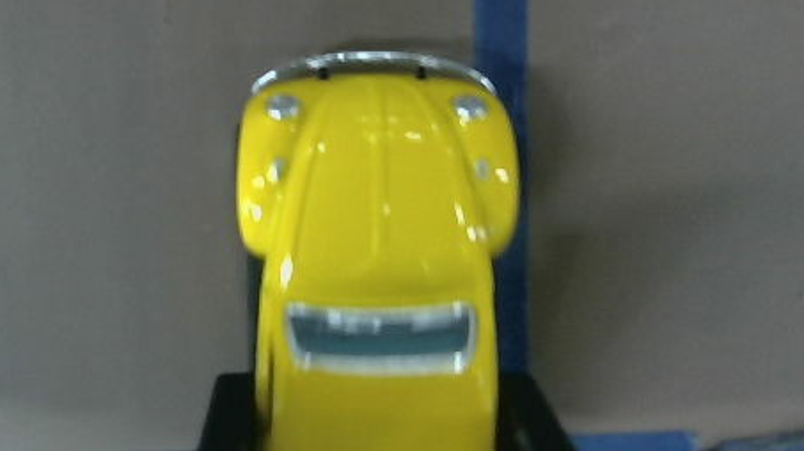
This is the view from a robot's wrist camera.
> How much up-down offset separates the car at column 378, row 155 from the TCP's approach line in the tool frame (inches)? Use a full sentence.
The TCP, moving up or down in the tool frame to center on the car, needs to go 2.2 in up.
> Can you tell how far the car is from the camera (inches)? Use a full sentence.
The depth of the car is 5.1 in.
